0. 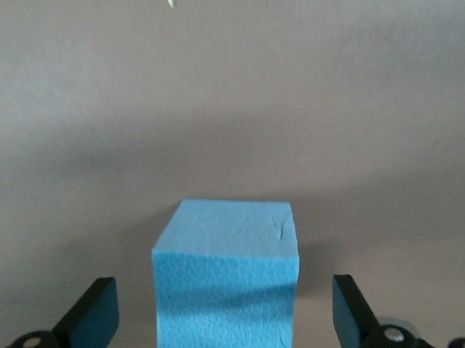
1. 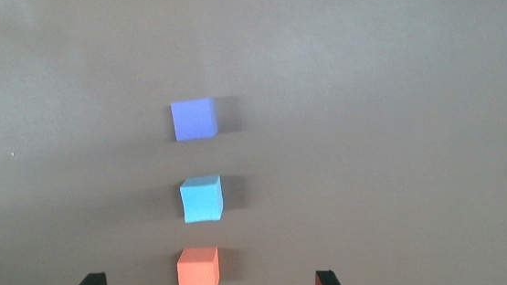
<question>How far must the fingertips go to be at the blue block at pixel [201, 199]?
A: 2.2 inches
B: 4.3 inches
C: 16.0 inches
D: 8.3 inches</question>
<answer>C</answer>
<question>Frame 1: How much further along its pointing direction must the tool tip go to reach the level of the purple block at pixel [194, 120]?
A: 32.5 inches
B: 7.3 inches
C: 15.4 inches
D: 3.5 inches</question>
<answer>C</answer>
